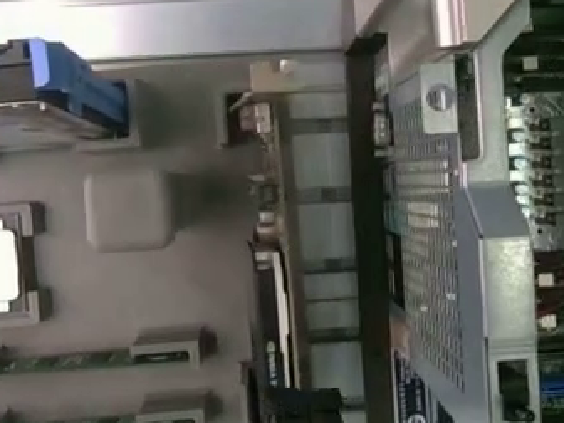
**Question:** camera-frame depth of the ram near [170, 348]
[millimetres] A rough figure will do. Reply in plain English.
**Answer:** From where the picture was taken, the ram near [170, 348] is about 351 mm away.

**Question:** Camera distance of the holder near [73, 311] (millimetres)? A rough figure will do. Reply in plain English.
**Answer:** The estimated depth of the holder near [73, 311] from the camera is 366 mm.

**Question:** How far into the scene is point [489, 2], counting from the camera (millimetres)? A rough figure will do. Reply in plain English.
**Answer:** In camera coordinates, point [489, 2] has a depth of 211 mm.

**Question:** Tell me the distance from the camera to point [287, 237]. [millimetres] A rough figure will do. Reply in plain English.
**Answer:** Seen from the camera, point [287, 237] lies at a depth of 297 mm.

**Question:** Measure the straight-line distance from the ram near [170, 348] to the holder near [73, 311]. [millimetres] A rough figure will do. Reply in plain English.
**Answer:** As the crow flies, the ram near [170, 348] to the holder near [73, 311] is 61 mm.

